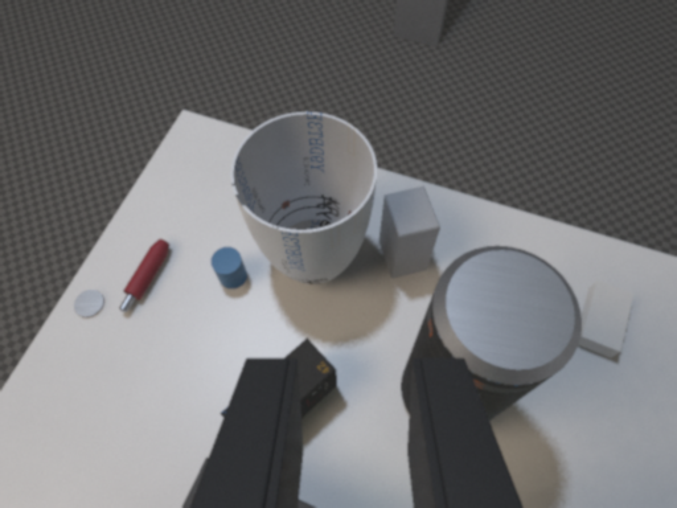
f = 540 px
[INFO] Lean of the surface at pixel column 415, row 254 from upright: 0 degrees
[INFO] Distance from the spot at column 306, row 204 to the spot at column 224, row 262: 0.07 metres
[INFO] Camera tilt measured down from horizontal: 63 degrees
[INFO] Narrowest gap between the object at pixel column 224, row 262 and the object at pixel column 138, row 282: 0.04 metres
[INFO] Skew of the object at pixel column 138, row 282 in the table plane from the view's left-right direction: 68 degrees
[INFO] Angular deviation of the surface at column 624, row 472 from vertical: 90 degrees
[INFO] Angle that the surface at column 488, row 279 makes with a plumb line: 90 degrees
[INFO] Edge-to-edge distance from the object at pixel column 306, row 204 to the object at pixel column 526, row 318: 0.06 metres
